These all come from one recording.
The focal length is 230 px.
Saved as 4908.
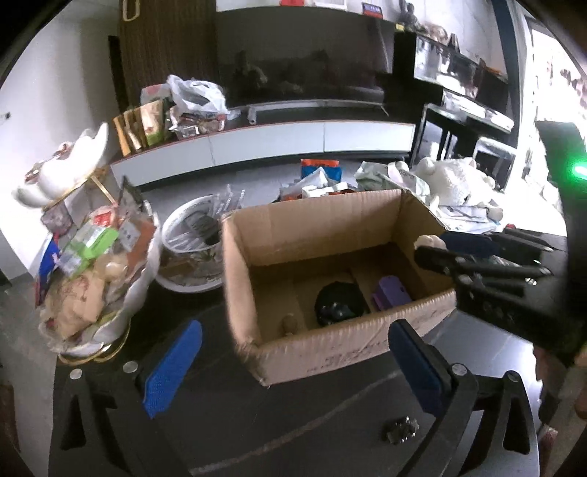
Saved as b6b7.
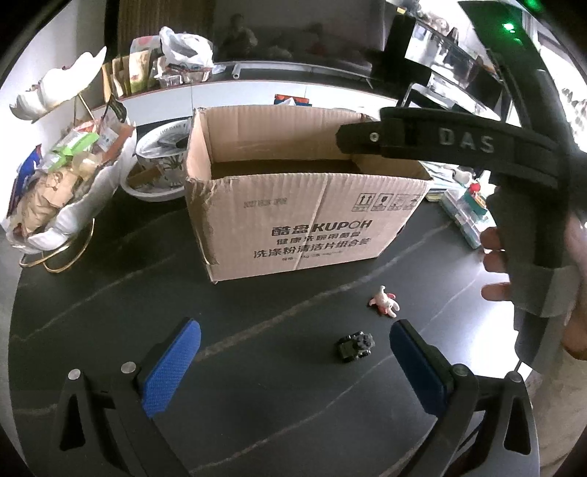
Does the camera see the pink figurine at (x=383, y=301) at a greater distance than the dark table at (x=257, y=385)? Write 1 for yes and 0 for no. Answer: 1
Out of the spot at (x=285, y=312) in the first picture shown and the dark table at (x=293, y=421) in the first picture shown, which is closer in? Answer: The dark table at (x=293, y=421) in the first picture shown
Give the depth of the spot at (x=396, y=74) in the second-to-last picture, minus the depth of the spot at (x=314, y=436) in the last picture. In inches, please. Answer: 36.8 inches
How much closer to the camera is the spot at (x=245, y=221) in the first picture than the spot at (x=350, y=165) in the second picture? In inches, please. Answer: 3.1 inches
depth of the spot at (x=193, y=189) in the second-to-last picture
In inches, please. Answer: 53.5 inches
